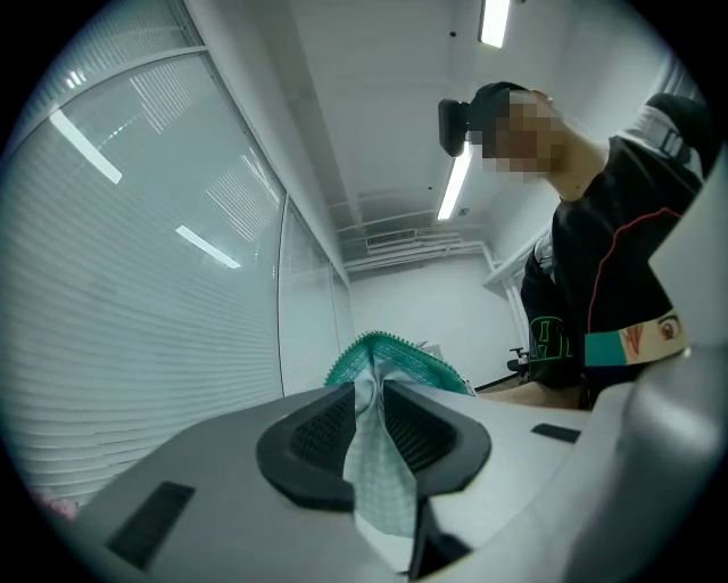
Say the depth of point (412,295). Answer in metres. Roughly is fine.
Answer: 3.24 m.
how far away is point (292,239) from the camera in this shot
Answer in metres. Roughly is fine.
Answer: 1.21 m from the camera.
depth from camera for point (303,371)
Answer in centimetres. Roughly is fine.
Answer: Maybe 97 cm.
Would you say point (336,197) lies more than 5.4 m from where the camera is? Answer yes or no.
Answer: No
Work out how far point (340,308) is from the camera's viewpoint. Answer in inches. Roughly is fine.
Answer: Around 92 in.
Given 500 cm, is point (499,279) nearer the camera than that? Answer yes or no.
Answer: Yes
